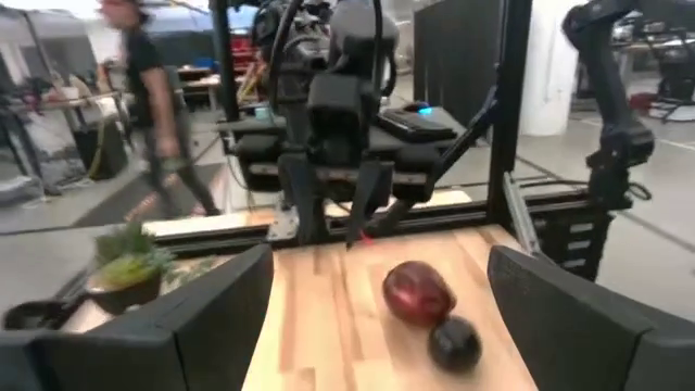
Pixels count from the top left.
In a 1x2 grid whose cells are indexed by decreasing x, which cell contains the black fruit at pixel (454, 347), column 1 or column 0?
column 0

Should a rope on the black fruit at pixel (454, 347) be pulled leftwards to centre it in the frame?
yes

If someone crossed the dark red apple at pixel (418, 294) over to the gripper's opposite side, would it move left or right as seen by the camera?
left

